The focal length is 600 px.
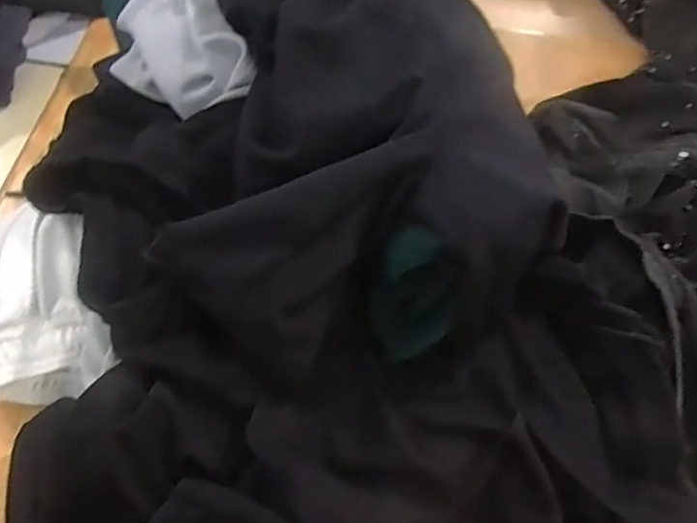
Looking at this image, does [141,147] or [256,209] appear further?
[141,147]

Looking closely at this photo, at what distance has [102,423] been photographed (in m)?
0.388

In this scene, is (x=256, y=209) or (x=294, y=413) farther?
(x=294, y=413)

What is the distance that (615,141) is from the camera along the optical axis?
66.9cm

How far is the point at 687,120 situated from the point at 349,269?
477mm

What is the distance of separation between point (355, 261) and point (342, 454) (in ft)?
0.432

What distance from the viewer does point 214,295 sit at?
0.366 meters

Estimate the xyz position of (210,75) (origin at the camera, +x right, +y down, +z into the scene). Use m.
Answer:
(-0.107, -0.143, 0.454)

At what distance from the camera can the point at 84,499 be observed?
37.6 cm

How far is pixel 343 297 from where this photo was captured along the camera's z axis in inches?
15.21

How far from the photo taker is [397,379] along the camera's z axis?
1.344 feet

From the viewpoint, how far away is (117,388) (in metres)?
0.399

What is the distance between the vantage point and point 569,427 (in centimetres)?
41.3

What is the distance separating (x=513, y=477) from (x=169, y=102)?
1.198 feet

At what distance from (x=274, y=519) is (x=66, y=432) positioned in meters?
0.150

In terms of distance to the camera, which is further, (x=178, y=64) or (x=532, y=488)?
(x=178, y=64)

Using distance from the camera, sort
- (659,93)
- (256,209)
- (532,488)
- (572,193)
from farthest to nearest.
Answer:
(659,93) > (572,193) > (532,488) > (256,209)

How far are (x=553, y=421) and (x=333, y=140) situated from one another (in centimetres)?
23.5

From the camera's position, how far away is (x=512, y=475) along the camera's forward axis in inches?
15.60

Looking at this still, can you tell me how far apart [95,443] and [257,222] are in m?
0.185

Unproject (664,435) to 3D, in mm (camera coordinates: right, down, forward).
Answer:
(206, 114, 415)

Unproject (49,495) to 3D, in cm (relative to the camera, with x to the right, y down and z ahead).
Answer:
(-19.6, 15.3, 37.8)

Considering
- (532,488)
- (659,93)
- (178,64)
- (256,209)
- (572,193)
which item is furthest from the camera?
(659,93)
